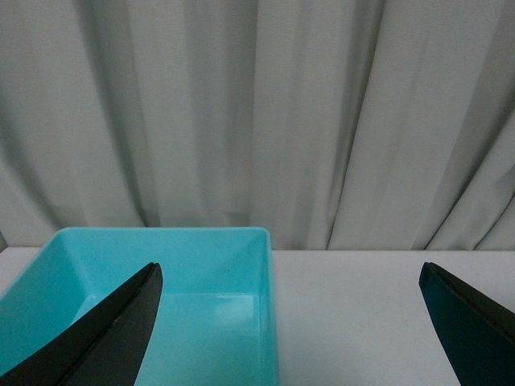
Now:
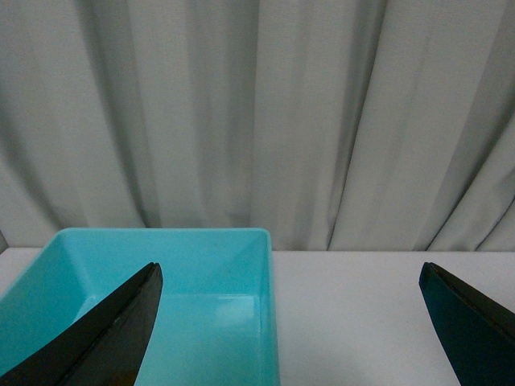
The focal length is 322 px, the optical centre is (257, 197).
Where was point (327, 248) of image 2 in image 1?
[326, 248]
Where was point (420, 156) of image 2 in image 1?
[419, 155]
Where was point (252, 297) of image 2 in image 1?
[251, 296]
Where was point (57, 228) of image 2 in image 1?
[56, 228]
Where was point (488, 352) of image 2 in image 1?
on the gripper
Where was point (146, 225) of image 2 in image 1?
[146, 224]
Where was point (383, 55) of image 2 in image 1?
[381, 55]
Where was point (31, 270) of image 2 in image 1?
[31, 270]
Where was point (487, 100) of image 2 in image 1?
[485, 99]
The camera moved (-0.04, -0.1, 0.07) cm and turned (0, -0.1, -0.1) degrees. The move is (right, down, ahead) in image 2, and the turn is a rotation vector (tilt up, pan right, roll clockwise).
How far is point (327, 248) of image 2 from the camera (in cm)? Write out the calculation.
In image 1: (326, 248)
Lens distortion: small
Corrected for the turn = (326, 248) rotated by (0, 0.1, 0.1) degrees = (326, 248)
Shift in x = 326 - 327 = -1 px, too small to triangulate
Depth by eye ≈ 50.5 cm
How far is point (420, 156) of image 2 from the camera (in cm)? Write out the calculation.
In image 1: (419, 155)
Lens distortion: small
Corrected for the turn = (419, 155) rotated by (0, 0.1, 0.1) degrees = (420, 155)
Shift in y = 155 - 156 = -1 px, too small to triangulate
Depth by eye ≈ 39.3 cm
